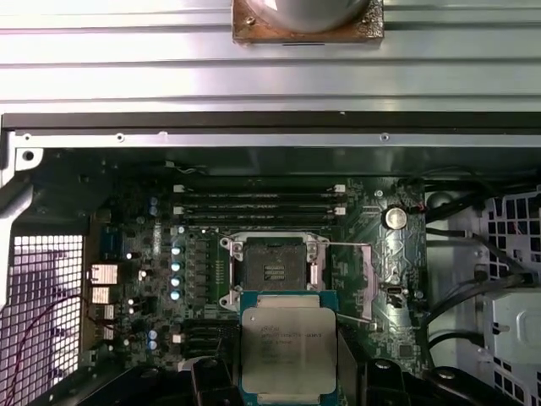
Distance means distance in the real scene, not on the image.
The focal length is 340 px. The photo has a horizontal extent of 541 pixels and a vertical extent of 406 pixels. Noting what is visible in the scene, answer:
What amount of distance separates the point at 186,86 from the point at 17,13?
0.652 ft

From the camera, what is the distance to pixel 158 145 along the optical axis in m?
0.174

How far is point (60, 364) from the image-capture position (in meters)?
0.254

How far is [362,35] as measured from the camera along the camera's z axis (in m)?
0.339

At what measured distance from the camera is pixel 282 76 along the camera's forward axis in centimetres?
34.5

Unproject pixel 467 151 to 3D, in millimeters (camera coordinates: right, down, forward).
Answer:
(108, -30, 181)

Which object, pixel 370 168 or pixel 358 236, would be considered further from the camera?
pixel 358 236

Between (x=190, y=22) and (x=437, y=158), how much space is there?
0.280m

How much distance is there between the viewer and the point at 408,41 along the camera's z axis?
1.132 feet

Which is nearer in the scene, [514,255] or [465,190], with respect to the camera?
[514,255]

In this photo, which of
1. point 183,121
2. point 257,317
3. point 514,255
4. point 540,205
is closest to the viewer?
point 257,317

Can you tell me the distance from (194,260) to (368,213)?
17.0 cm

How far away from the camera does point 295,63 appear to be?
34.6 cm

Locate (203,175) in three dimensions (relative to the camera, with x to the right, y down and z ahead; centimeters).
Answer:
(-6.3, -3.0, 32.2)

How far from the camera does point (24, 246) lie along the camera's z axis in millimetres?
218

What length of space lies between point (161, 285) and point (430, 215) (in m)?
0.268

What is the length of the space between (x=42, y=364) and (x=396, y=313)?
0.290 metres

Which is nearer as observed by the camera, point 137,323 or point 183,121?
point 183,121

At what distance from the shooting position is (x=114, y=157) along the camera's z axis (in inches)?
9.70

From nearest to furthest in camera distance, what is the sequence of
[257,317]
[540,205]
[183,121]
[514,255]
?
[257,317] < [183,121] < [540,205] < [514,255]

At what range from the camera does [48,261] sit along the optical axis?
9.47 inches

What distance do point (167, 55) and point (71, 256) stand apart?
0.220 meters

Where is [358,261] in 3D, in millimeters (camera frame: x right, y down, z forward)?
(85, 52, 315)
